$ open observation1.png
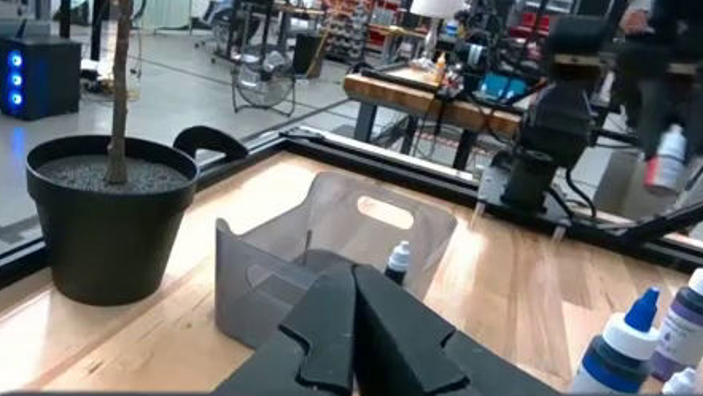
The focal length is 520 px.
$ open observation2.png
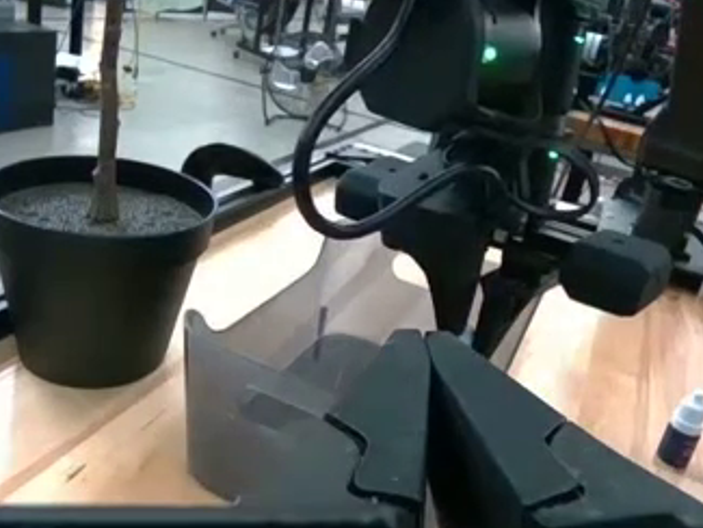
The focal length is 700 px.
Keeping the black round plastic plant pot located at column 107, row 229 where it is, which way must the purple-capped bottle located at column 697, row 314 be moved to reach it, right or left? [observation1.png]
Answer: Left.
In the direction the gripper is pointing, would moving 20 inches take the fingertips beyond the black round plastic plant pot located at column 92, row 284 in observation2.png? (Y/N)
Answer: Y.
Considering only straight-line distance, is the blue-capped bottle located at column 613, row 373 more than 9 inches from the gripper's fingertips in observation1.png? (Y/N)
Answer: Y.
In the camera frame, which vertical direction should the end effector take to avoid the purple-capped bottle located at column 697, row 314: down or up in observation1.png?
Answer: Up.
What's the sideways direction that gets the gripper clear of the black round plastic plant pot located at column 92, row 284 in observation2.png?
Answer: Right.
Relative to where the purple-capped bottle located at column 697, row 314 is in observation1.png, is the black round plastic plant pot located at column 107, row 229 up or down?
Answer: Up.
